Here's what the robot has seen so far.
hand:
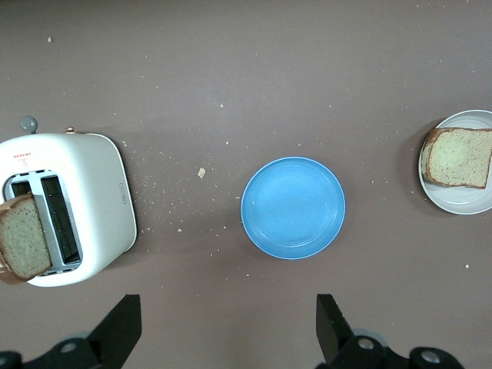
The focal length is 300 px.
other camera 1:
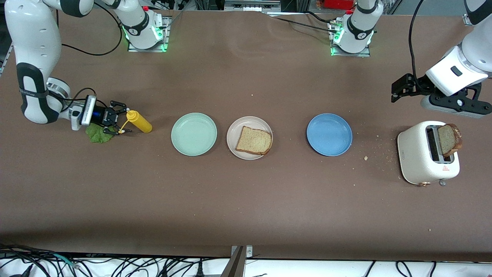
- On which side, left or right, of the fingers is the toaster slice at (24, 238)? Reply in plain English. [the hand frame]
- Left, judging by the image.
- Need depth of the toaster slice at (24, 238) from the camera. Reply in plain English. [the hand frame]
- Maybe 38.7 cm.
